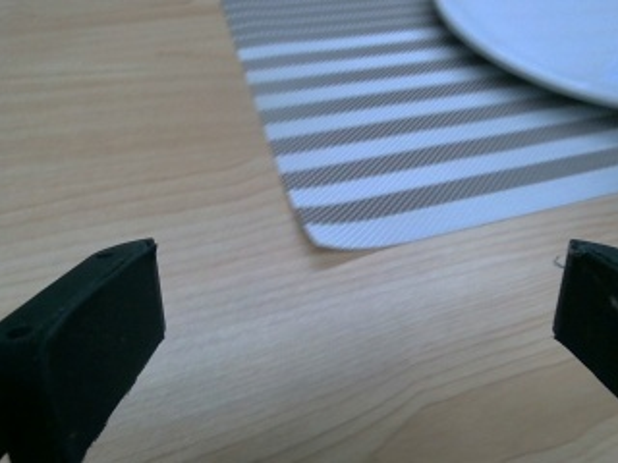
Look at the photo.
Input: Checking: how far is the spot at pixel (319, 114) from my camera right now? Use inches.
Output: 8.2 inches
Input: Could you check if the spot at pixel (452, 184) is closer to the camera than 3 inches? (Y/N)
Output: N
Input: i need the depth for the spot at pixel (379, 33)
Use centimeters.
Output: 25.9 centimeters
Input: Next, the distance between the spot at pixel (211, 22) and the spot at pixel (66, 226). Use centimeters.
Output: 16.2 centimeters
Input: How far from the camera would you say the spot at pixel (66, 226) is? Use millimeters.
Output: 163 millimeters
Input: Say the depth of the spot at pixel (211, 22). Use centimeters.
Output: 25.7 centimeters
